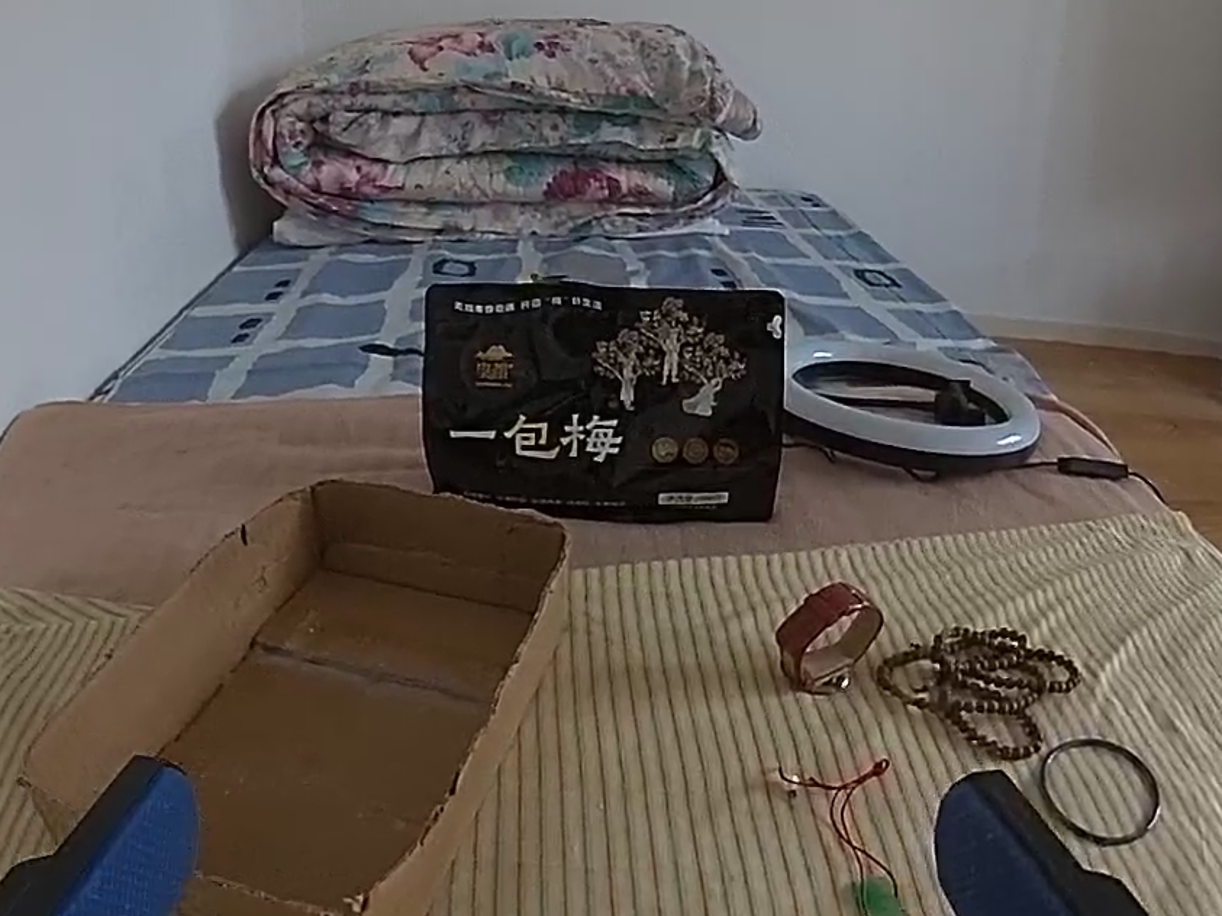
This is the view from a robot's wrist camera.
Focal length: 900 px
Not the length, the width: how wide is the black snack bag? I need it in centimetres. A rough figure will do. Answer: It measures about 15 cm.
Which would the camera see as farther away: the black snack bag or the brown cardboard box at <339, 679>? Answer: The black snack bag sits farther back.
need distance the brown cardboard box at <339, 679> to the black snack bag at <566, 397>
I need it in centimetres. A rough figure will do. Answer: It's about 24 cm.
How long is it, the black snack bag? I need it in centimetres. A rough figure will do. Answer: close to 23 cm
